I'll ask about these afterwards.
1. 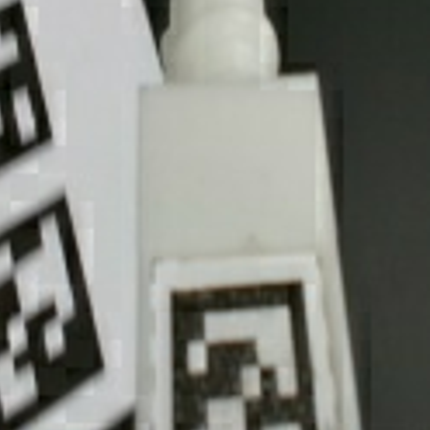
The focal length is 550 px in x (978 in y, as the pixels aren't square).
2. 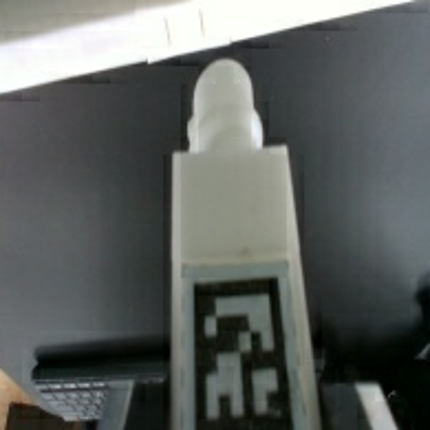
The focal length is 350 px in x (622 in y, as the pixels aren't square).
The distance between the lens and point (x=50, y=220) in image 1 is 22 centimetres.
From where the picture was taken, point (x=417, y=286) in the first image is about 23 centimetres away.
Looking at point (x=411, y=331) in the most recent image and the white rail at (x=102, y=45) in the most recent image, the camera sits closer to the white rail at (x=102, y=45) in the most recent image.
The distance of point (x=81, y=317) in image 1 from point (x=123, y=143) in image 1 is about 5 centimetres.
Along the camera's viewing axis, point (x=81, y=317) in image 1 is 21 centimetres out.
